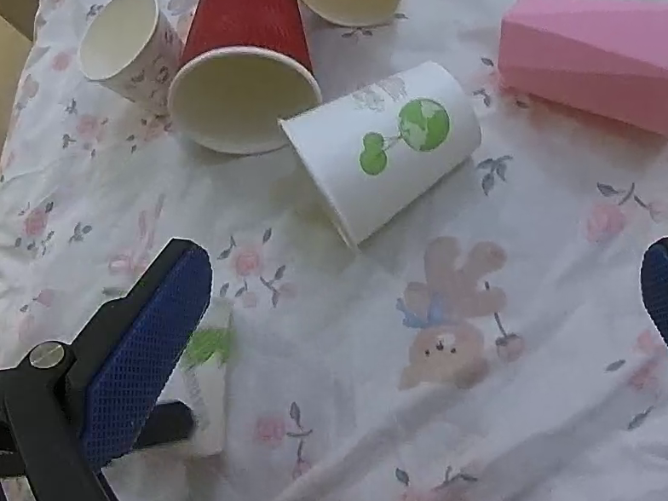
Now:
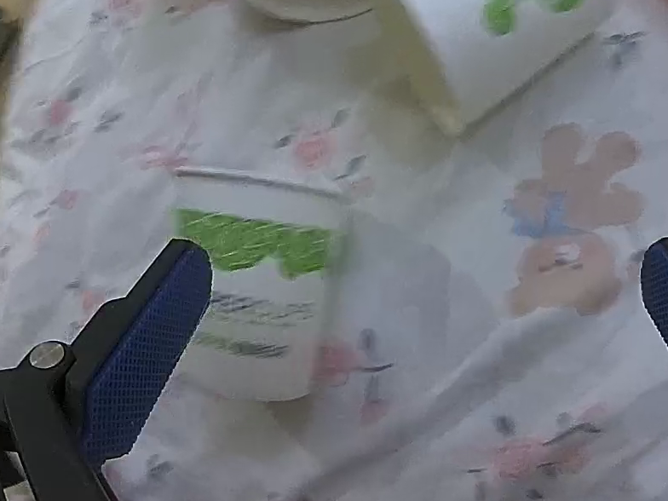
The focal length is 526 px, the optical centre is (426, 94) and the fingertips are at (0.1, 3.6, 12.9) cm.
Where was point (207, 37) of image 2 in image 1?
[161, 164]
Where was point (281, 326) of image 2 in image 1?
[224, 403]
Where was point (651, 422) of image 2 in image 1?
[523, 472]
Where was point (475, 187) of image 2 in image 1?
[373, 289]
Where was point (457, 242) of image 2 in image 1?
[360, 332]
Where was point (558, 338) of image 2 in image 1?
[441, 407]
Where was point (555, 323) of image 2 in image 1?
[437, 395]
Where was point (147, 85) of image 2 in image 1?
[113, 203]
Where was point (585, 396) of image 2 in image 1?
[465, 453]
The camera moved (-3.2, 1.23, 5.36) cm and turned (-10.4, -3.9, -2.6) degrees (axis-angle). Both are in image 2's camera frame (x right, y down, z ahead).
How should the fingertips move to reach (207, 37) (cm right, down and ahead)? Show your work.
Same point in image 1: (161, 164)
Lens distortion: too large to triangulate
Depth ≈ 28.3 cm
Right of the camera ≈ -12.6 cm
Down from the camera ≈ -3.3 cm
Offset = (right, down, depth) − fingertips = (-12.6, -3.3, 28.3) − (0.1, 3.6, 12.9) = (-12.7, -6.9, 15.4) cm
Between the fingers? no
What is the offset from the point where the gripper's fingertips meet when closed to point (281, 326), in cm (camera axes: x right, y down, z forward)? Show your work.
Same point in image 1: (224, 403)
Lens distortion: too large to triangulate
Depth ≈ 16.7 cm
Right of the camera ≈ -5.1 cm
Down from the camera ≈ 8.1 cm
Offset = (right, down, depth) − fingertips = (-5.1, 8.1, 16.7) − (0.1, 3.6, 12.9) = (-5.2, 4.5, 3.8) cm
Between the fingers? no
